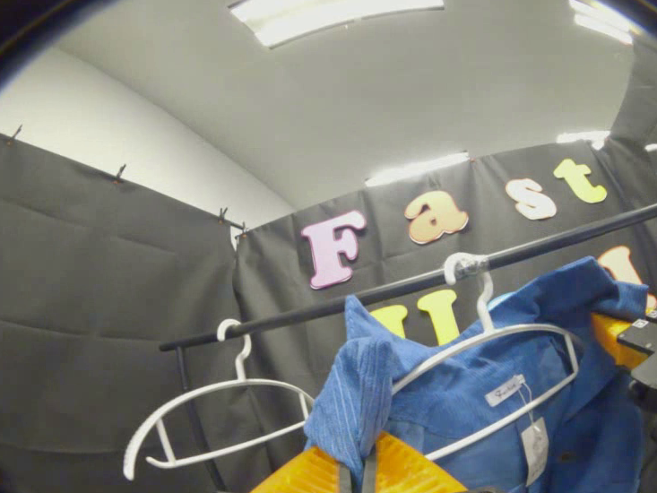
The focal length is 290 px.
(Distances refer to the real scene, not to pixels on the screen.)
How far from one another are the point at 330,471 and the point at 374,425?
0.103 ft

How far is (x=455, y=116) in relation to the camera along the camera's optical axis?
2.059 meters

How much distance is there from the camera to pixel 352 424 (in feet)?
0.337

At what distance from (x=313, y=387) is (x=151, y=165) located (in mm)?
1732

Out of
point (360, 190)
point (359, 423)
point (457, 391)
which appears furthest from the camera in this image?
point (360, 190)

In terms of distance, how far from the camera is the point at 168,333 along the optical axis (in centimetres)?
84.4

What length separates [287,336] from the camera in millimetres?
1043

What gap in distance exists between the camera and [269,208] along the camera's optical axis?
2.701 meters

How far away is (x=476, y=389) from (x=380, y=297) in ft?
0.500

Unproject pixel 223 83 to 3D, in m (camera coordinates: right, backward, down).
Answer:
(-0.822, -1.784, -1.459)

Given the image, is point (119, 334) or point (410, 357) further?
point (119, 334)

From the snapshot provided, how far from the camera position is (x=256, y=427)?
2.820 feet

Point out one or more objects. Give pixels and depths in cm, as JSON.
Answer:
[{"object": "black rail", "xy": [401, 290], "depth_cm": 30.1}]

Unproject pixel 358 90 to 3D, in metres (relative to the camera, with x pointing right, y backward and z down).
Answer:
(0.200, -1.914, -1.390)

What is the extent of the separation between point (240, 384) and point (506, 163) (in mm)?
1325

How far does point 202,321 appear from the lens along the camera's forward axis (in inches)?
39.64

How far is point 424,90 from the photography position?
6.077 feet

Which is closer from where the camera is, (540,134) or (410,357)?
(410,357)
